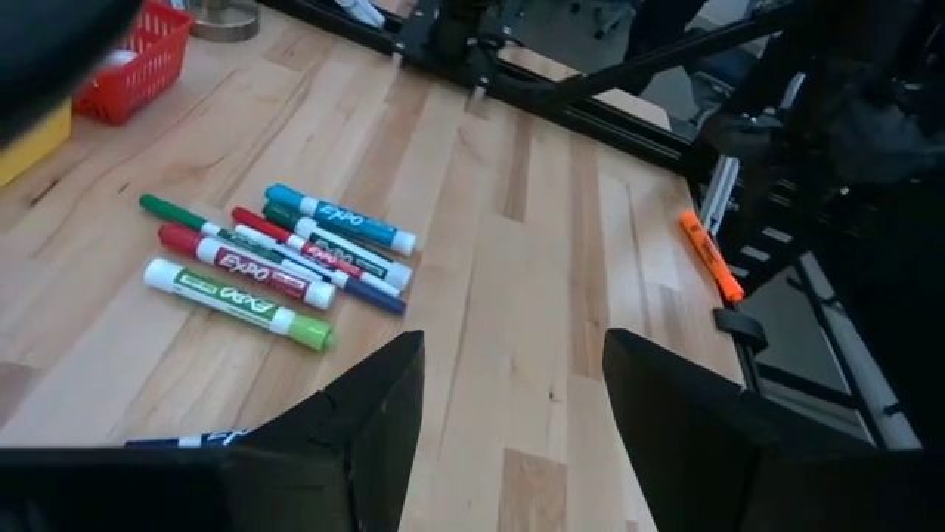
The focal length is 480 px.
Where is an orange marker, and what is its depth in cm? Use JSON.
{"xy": [733, 293], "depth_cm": 50.7}
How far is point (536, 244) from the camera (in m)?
0.46
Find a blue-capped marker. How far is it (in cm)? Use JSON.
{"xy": [352, 222], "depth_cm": 37.6}
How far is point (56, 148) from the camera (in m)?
0.34
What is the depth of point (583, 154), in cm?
60.1
